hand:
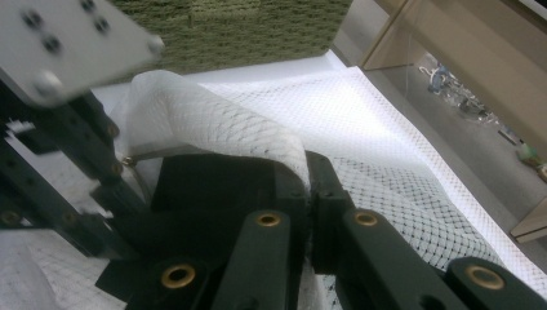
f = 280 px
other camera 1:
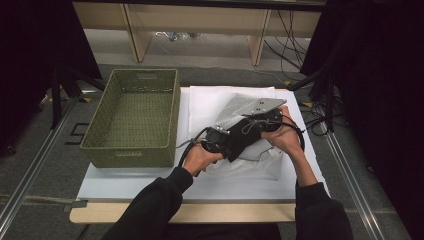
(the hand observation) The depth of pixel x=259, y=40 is 35.3 cm.
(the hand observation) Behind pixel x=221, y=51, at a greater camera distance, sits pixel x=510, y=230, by 109.0 cm.
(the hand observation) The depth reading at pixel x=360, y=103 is 40.4 cm.
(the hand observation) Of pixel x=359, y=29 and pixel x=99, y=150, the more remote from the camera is pixel x=359, y=29.
